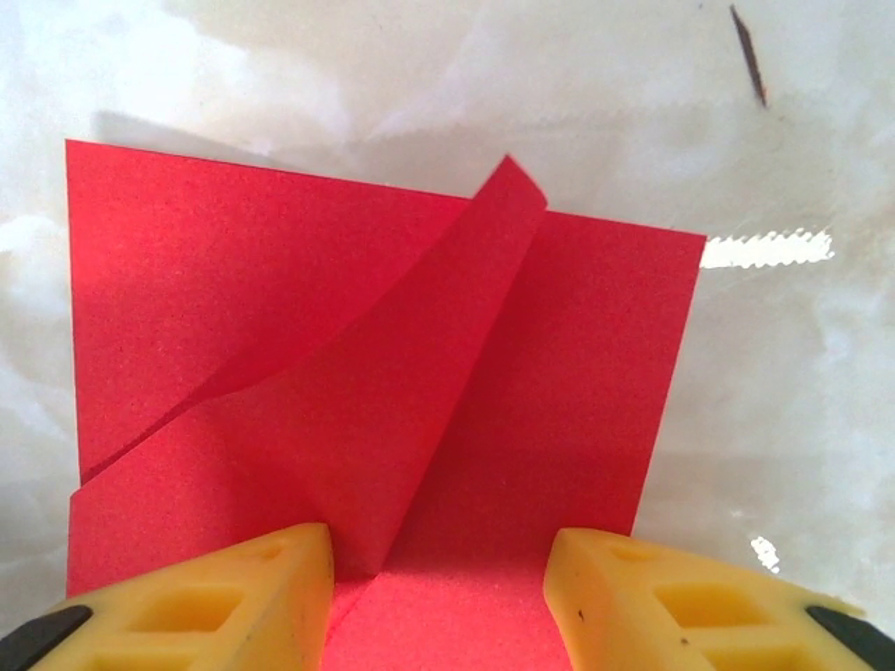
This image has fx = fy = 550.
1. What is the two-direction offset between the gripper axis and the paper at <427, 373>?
left by 0.004 meters, then up by 0.031 meters
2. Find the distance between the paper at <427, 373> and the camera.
0.084 meters
